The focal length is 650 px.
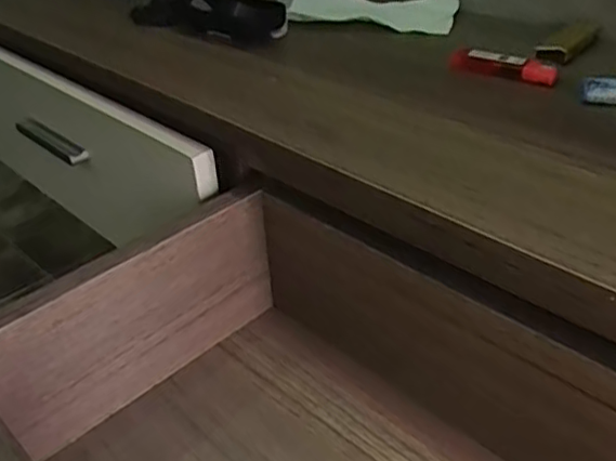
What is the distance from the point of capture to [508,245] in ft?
1.01

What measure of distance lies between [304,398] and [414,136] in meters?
0.19

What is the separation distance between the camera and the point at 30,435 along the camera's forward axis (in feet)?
1.34

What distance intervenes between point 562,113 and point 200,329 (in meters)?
0.29

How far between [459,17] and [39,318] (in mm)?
429

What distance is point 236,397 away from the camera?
45.6cm

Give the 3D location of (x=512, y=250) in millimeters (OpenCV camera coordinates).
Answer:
(97, 9, 312)

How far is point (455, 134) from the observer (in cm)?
41.2

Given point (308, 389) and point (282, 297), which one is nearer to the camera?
point (308, 389)

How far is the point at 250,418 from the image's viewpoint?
44.4 centimetres

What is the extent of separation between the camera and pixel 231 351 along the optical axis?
491 millimetres

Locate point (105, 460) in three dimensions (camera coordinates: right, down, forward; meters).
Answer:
(-0.129, 0.147, 0.417)

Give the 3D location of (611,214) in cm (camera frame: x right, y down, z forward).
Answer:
(15.3, -0.8, 33.1)

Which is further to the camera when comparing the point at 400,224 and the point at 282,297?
the point at 282,297

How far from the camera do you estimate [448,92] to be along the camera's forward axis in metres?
0.47

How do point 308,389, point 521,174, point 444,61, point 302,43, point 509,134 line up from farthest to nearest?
point 302,43 > point 444,61 > point 308,389 > point 509,134 > point 521,174

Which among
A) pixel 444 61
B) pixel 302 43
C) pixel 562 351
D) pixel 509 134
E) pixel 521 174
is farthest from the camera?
pixel 302 43

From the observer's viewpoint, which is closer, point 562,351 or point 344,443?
point 562,351

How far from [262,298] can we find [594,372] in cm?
26.4

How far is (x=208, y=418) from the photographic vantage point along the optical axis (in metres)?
0.45

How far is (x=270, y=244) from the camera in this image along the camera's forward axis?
0.49 metres

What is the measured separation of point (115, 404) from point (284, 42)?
0.34 metres

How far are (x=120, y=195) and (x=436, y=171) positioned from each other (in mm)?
393
